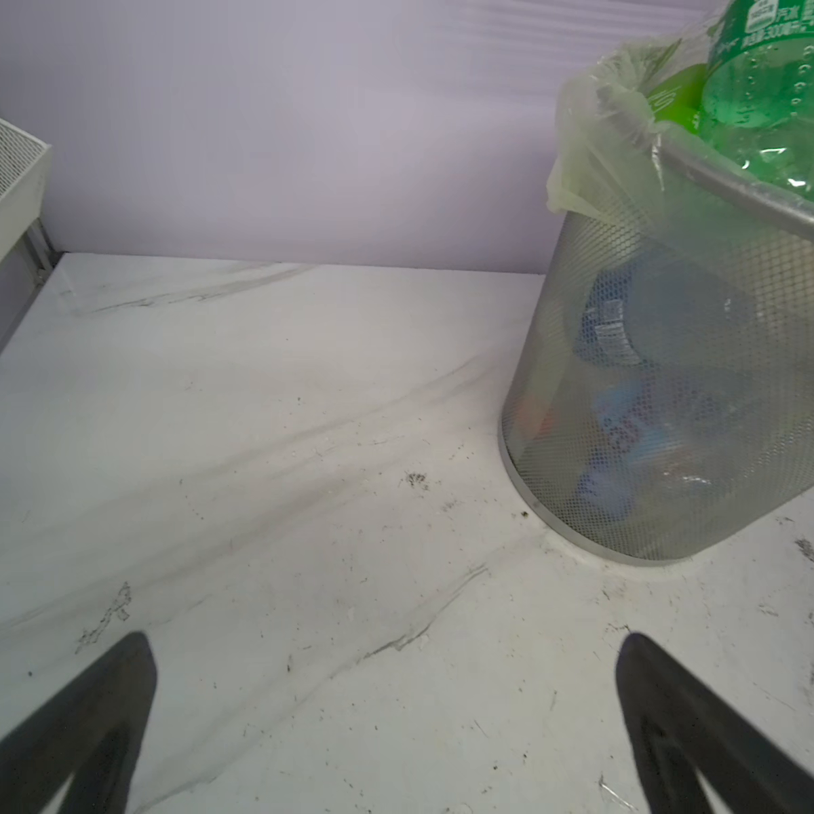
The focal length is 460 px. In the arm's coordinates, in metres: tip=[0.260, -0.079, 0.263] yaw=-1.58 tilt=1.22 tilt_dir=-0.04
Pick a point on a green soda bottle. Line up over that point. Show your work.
Green soda bottle: at (788, 49)
Spot straight below the gripper: (347, 795)
Error right in the picture ≈ 0.184 m
Error up in the picture ≈ 0.229 m
Picture right, in the arm's axes = (cos(yaw), sin(yaw)) = (cos(-1.58), sin(-1.58)) = (-0.009, -1.000)
Picture up, in the arm's axes = (-sin(yaw), cos(yaw)) = (1.000, -0.009)
Move = error right * picture right + error up * picture up = 0.184 * (-0.009, -1.000) + 0.229 * (1.000, -0.009) = (0.227, -0.186) m
Goal = tip + move = (0.260, -0.079) + (0.227, -0.186) = (0.487, -0.265) m
Length of the move = sqrt(0.227^2 + (-0.186)^2) = 0.293 m
Lined up before moving (within 0.02 m)? 0.293 >= 0.02, so no
